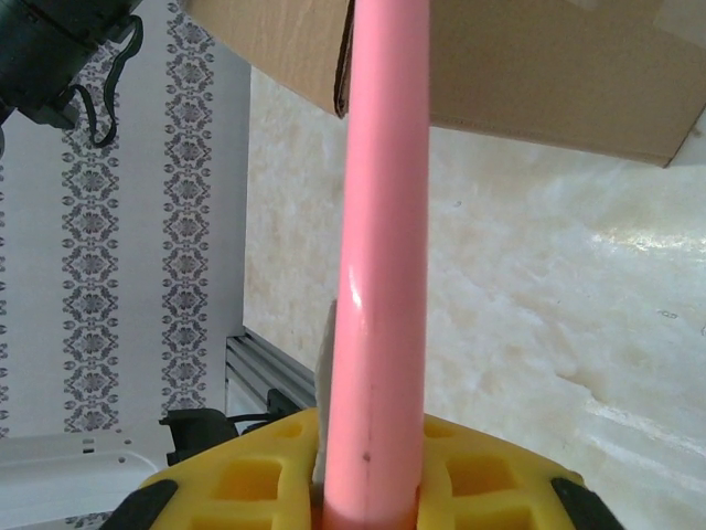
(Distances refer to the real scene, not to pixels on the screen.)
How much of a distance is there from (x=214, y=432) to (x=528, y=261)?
0.325 meters

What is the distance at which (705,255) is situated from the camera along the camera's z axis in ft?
0.566

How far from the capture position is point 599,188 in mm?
208

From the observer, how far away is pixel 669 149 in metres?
0.176

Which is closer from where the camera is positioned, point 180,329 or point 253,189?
point 253,189

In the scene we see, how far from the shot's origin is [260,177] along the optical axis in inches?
23.74

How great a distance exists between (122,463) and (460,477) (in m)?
0.373

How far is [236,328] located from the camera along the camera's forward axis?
75.3 cm

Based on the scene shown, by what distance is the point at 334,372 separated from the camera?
60 millimetres

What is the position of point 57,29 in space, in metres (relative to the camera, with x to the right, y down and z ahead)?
(-0.148, -0.121, 0.216)

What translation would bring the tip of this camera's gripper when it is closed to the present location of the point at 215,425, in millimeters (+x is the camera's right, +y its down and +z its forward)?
(-133, 115, 323)

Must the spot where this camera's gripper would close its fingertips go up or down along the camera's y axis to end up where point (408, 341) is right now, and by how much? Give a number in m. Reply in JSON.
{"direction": "up", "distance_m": 0.026}

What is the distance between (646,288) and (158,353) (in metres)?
0.678

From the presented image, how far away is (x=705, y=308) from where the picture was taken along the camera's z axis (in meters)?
0.173

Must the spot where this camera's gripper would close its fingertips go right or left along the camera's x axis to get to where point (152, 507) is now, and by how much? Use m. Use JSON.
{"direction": "left", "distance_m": 0.028}

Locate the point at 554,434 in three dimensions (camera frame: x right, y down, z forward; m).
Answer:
(0.107, 0.088, 0.229)

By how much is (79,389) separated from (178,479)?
0.699 m

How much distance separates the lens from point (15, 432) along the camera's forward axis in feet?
1.966

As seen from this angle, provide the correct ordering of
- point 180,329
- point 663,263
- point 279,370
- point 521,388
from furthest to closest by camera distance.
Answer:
1. point 180,329
2. point 279,370
3. point 521,388
4. point 663,263

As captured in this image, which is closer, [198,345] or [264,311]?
[264,311]

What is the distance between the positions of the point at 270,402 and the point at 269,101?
1.288 feet

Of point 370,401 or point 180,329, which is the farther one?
point 180,329

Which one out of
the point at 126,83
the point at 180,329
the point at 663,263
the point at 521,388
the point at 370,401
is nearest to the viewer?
the point at 370,401

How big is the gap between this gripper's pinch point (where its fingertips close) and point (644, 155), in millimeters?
164

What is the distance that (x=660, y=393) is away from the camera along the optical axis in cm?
18.7

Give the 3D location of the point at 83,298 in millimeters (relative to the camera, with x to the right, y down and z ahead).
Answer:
(-393, 42, 626)

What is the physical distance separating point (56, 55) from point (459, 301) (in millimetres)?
268
